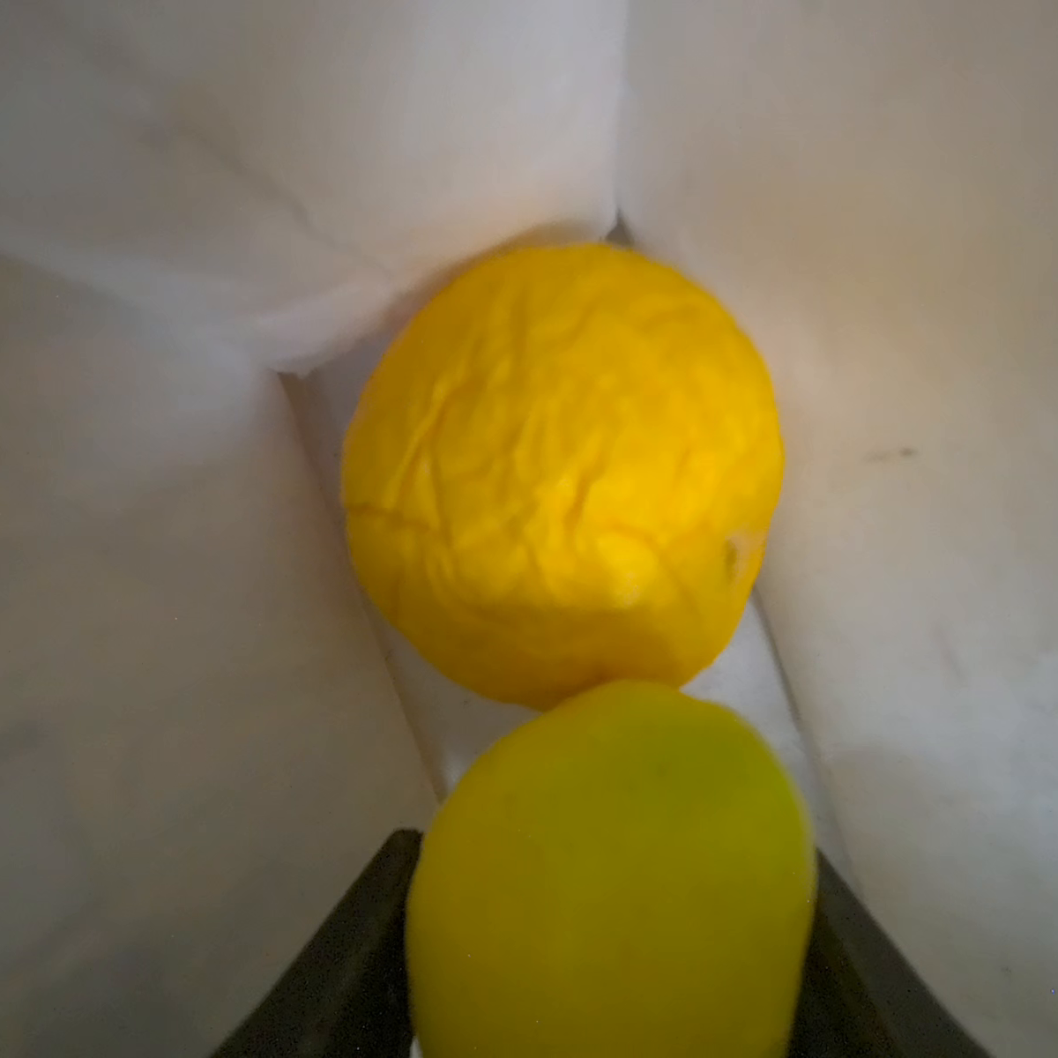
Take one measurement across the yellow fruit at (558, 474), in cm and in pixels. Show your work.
Physical span ≈ 6.2 cm
Opposite edges: (346, 509), (779, 438)
Span in the image = √((779 - 346)² + (509 - 438)²) = 439 px
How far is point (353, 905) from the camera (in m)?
0.075
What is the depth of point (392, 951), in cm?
7.5
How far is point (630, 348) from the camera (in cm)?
7.4
